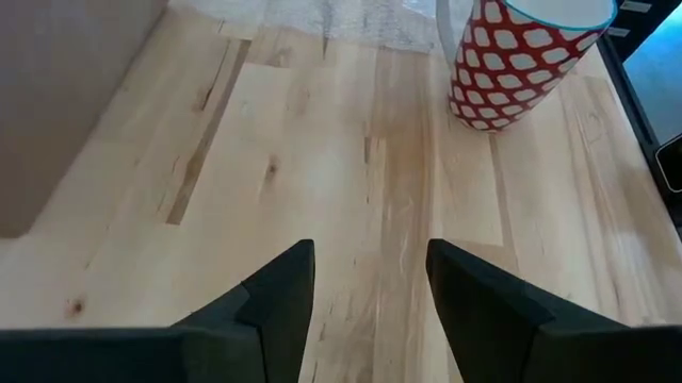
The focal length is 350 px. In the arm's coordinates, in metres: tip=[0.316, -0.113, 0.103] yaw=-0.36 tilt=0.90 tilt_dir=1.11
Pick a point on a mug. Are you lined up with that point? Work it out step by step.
Mug: at (512, 64)
Where the gripper would land if lowered vertically: (338, 324)
Offset right in the picture ≈ 0.105 m
Offset up in the picture ≈ 0.152 m
Picture right, in the arm's axes = (cos(yaw), sin(yaw)) = (cos(-0.36), sin(-0.36)) = (0.936, -0.352)
Picture up, in the arm's axes = (-sin(yaw), cos(yaw)) = (0.352, 0.936)
Move = offset right · picture right + offset up · picture up = 0.105 · (0.936, -0.352) + 0.152 · (0.352, 0.936) = (0.152, 0.105) m
Target = tip + move = (0.316, -0.113) + (0.152, 0.105) = (0.468, -0.008) m
Length of the move = √(0.152² + 0.105²) = 0.185 m
Lined up (within 0.02 m)? 0.185 ≥ 0.02, so no
